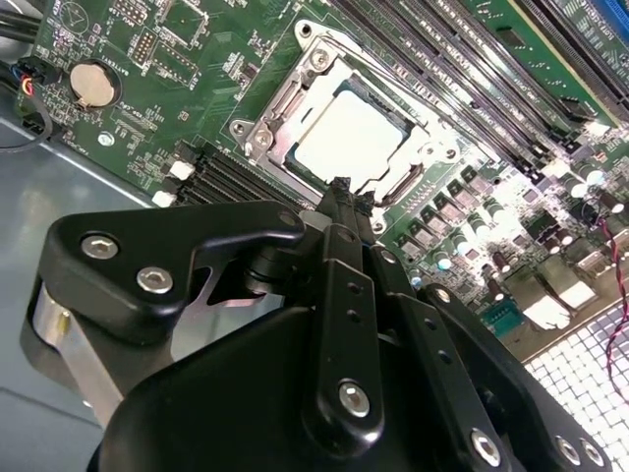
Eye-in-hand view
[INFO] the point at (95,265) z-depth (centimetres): 7
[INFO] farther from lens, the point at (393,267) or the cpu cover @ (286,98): cpu cover @ (286,98)
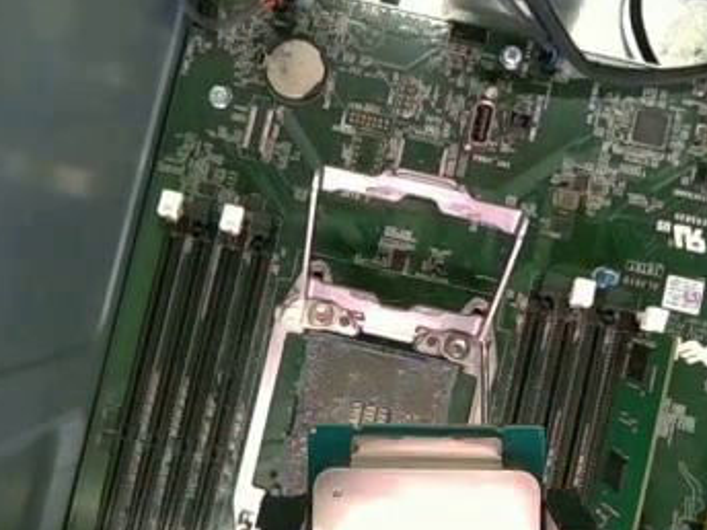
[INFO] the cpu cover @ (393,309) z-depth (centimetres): 27
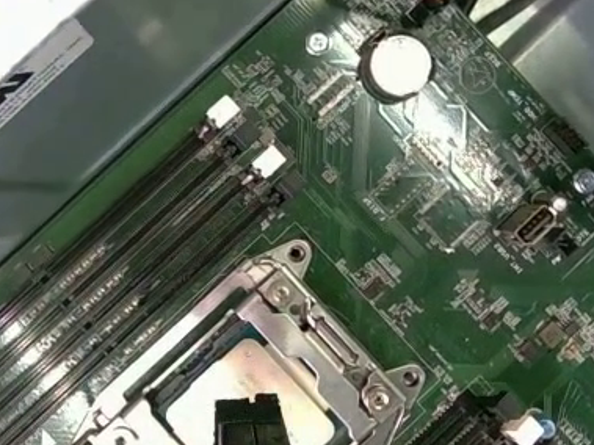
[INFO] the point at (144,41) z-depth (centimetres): 12
